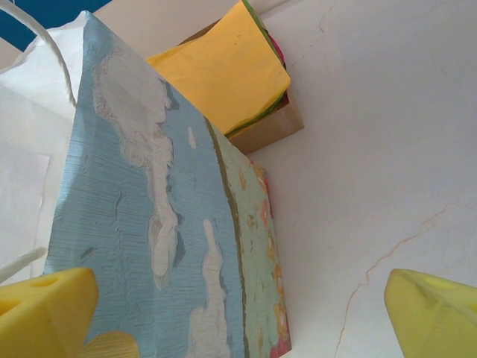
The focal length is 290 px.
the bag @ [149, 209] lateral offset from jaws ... left by 1.9 in
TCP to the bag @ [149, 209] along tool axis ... 2.3 in
